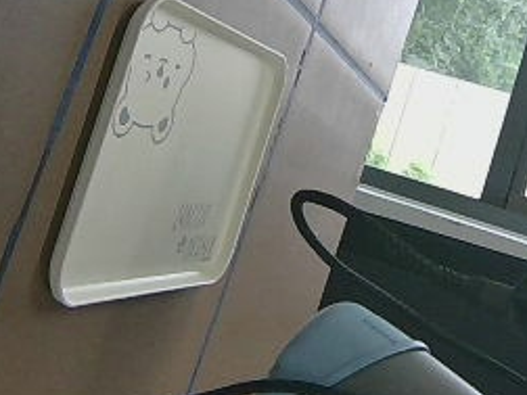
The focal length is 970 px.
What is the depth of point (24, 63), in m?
0.55
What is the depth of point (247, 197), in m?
0.92
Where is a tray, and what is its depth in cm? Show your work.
Pixel: (172, 164)
Opposite edges: (128, 296), (217, 22)
Size in pixels = √((217 - 128)² + (296 - 22)²) = 288 px
Real size ≈ 22.3 cm
Distance from the camera = focal length · real size / size in pixels = 970 · 22.3 / 288 = 75.1 cm
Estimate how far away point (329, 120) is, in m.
1.15
